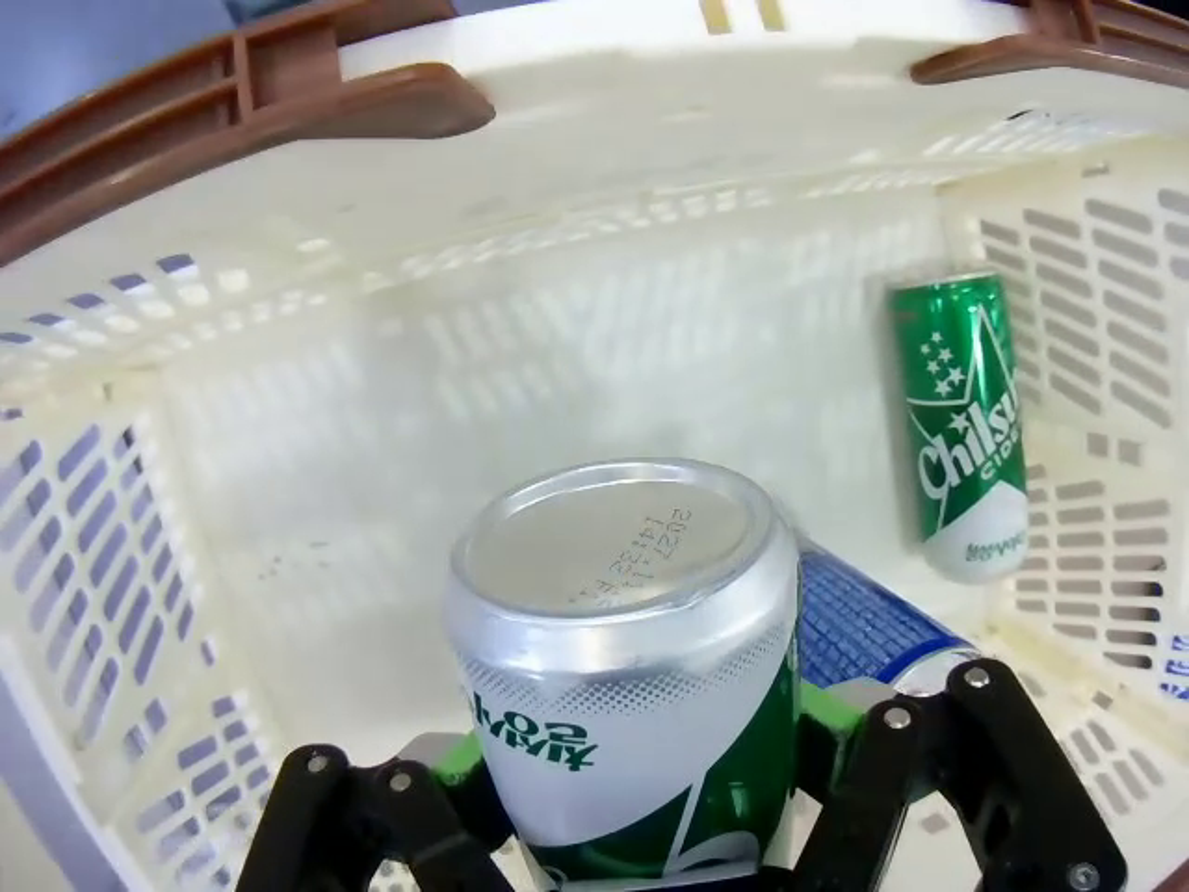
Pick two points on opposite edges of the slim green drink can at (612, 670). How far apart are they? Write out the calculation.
Real size ≈ 4.7 cm
Edges: (463, 678), (791, 661)
Size in the image = √((791 − 463)² + (678 − 661)²) = 328 px
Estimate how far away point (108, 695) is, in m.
0.159
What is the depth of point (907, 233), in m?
0.274
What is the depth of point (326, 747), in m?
0.101
